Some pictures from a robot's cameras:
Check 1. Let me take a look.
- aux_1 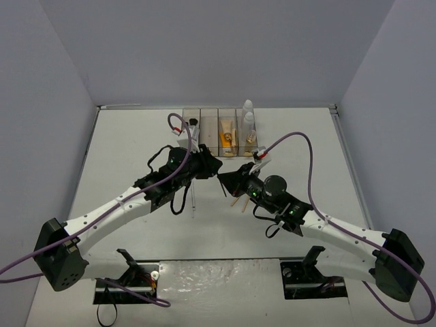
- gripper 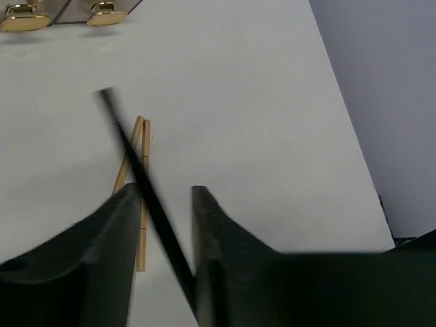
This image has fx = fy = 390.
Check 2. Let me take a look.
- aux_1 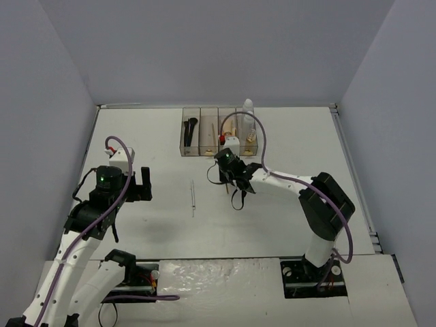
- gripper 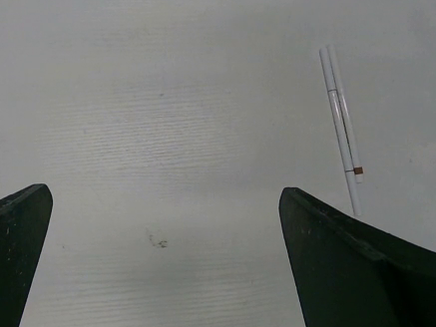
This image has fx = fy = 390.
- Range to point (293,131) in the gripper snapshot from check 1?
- Point (293,131) in the gripper snapshot from check 1 lies at roughly 56.8 centimetres from the camera.
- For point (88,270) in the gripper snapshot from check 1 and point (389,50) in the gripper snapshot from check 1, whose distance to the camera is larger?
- Comparing point (88,270) in the gripper snapshot from check 1 with point (389,50) in the gripper snapshot from check 1, the object at greater depth is point (389,50) in the gripper snapshot from check 1.
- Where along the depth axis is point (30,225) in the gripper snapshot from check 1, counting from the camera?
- The depth of point (30,225) in the gripper snapshot from check 1 is 31.3 centimetres.
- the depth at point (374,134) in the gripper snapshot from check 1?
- Point (374,134) in the gripper snapshot from check 1 appears at a camera distance of 70.6 centimetres.
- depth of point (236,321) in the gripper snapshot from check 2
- Seen from the camera, point (236,321) in the gripper snapshot from check 2 lies at a depth of 33.8 centimetres.
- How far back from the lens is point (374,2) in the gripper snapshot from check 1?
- From the look of it, point (374,2) in the gripper snapshot from check 1 is 64.9 centimetres from the camera.
